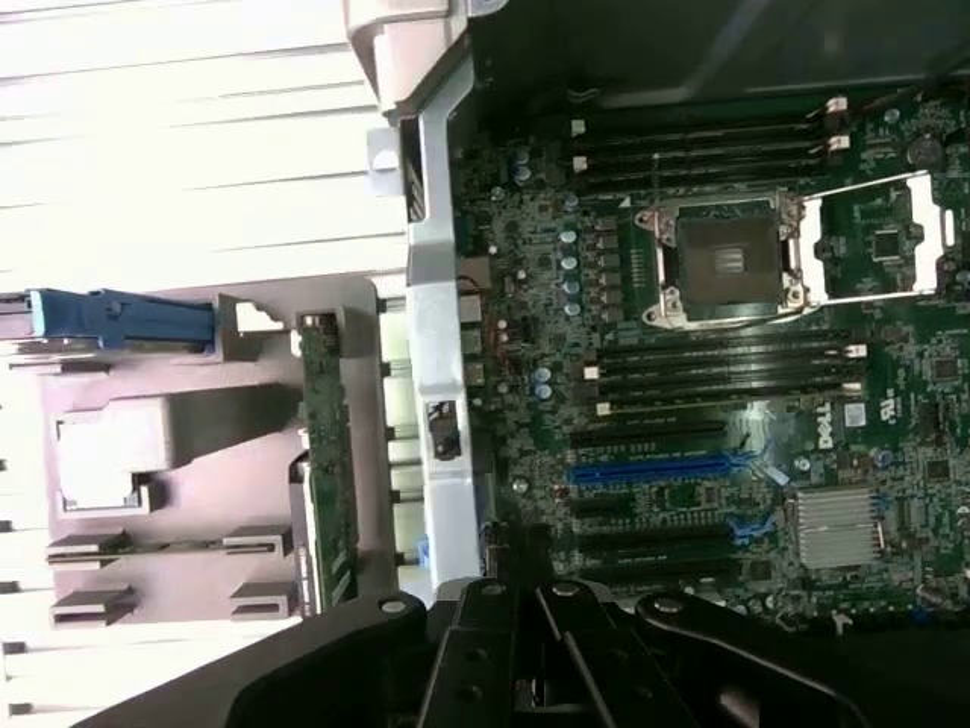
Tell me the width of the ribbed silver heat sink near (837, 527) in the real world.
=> 1.7 inches
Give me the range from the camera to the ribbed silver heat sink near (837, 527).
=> 13.2 inches
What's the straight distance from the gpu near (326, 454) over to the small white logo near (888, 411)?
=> 12.5 inches
